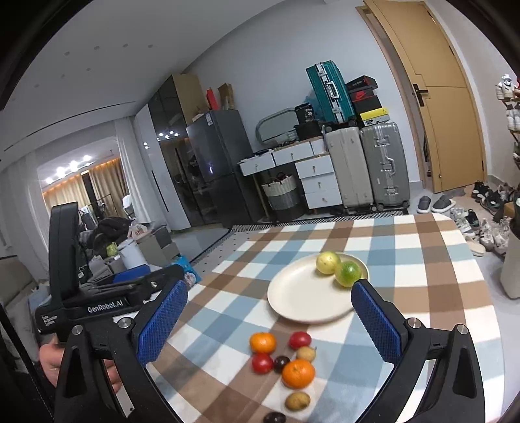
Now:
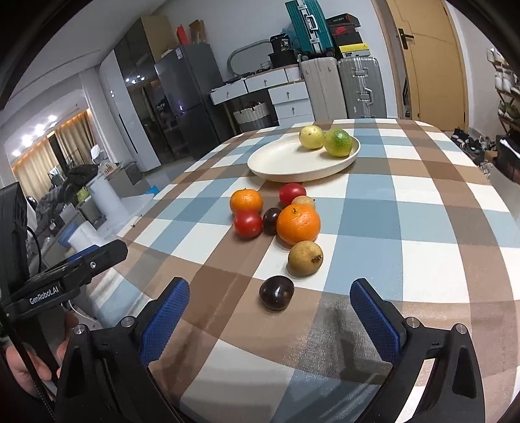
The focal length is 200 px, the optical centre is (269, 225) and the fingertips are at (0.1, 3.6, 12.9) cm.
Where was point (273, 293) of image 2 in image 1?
[273, 419]
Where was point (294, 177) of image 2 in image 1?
[304, 321]
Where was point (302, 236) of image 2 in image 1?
[298, 386]
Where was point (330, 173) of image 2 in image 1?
[335, 318]
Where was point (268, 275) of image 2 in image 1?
[271, 406]
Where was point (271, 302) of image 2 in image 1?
out of view
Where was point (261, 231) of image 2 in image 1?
[271, 369]
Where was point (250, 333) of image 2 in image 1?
out of view
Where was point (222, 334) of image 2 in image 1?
out of view
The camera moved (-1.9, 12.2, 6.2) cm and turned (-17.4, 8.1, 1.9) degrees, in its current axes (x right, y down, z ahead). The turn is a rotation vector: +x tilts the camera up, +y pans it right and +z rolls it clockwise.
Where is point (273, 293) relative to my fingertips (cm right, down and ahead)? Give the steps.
Same point in image 1: (273, 419)
Lens distortion: too large to triangulate
Depth ≈ 14.1 cm
Right of the camera ≈ 0.3 cm
Down from the camera ≈ 5.0 cm
From the fingertips = (right, down, depth) − fingertips = (0.3, 5.0, 14.1) − (0.1, 3.6, 12.9) = (0.2, 1.4, 1.2) cm
Would the fingertips close on that exact spot? maybe
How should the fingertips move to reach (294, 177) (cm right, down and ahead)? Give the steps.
Same point in image 1: (304, 321)
Lens distortion: too large to triangulate
Depth ≈ 26.4 cm
Right of the camera ≈ 3.3 cm
Down from the camera ≈ -6.5 cm
From the fingertips = (right, down, depth) − fingertips = (3.3, -6.5, 26.4) − (0.1, 3.6, 12.9) = (3.2, -10.1, 13.5) cm
Would the fingertips close on that exact spot? no
